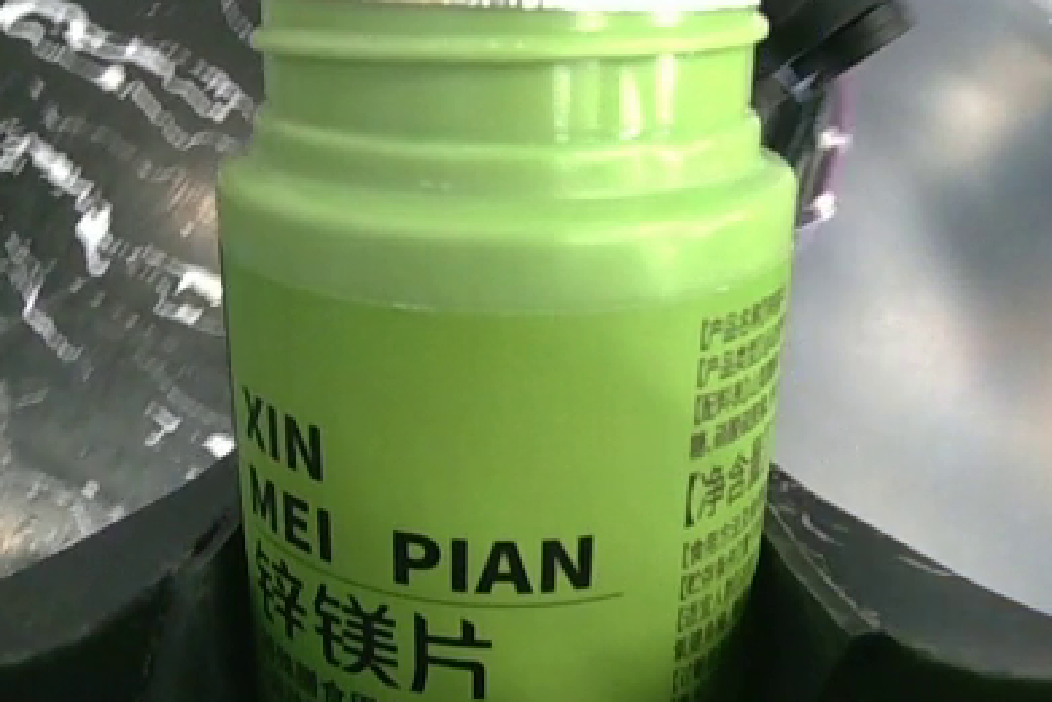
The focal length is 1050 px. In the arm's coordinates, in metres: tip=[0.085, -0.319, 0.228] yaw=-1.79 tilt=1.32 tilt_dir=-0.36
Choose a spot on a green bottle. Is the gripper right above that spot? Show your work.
Green bottle: pixel (507, 203)
Going straight down, the gripper lands at: (183, 605)
Error right in the image: about -0.039 m, ignoring height (the point only appears right of the landing spot because of the viewpoint)
Error up in the image: about -0.012 m, ignoring height (the point only appears above the landing spot because of the viewpoint)
Image right, in the arm's axes = (cos(yaw), sin(yaw)) = (cos(-1.79), sin(-1.79)) = (-0.217, -0.976)
Image up, in the arm's axes = (-sin(yaw), cos(yaw)) = (0.976, -0.217)
Move = error right * image right + error up * image up = -0.039 * (-0.217, -0.976) + (-0.012) * (0.976, -0.217) = (-0.003, 0.041) m
Target = tip + move = (0.085, -0.319) + (-0.003, 0.041) = (0.082, -0.278) m
Length of the move = sqrt((-0.003)^2 + 0.041^2) = 0.041 m
Lined up (within 0.02 m)? 0.041 >= 0.02, so no
